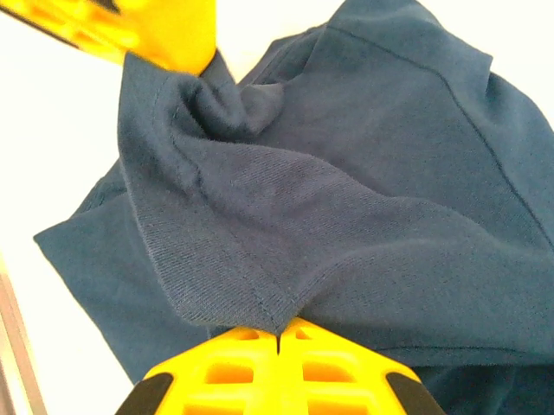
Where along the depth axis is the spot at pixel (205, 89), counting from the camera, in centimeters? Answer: about 11.3 centimeters
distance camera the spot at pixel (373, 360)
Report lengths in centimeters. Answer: about 6.7 centimeters
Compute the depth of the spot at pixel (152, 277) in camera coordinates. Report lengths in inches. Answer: about 7.4 inches
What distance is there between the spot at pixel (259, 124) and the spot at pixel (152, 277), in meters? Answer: about 0.103 meters
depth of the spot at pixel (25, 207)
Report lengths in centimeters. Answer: about 23.0 centimeters
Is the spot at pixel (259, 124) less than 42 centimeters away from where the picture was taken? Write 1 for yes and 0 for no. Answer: 1
